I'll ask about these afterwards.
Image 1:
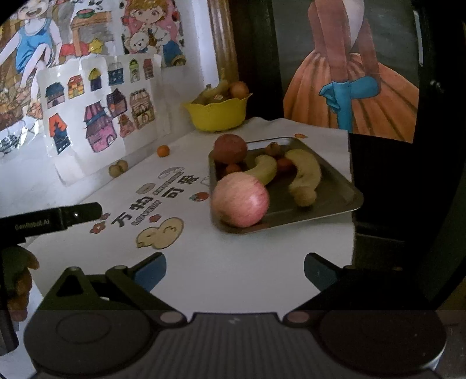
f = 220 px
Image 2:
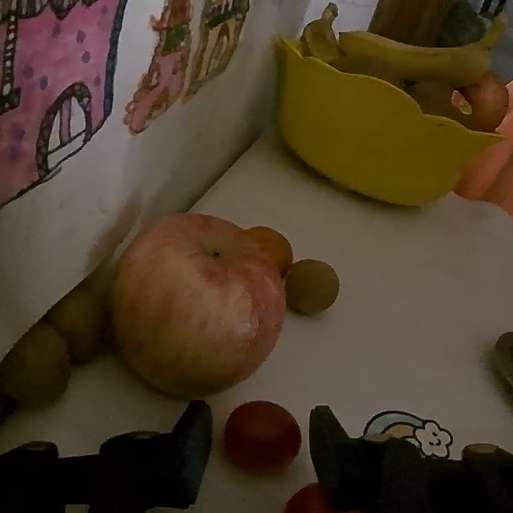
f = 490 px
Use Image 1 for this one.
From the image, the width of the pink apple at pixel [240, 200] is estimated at 6.4 centimetres.
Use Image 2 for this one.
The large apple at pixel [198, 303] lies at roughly 15.1 centimetres from the camera.
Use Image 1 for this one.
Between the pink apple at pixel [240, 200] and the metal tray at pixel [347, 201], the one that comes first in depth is the pink apple.
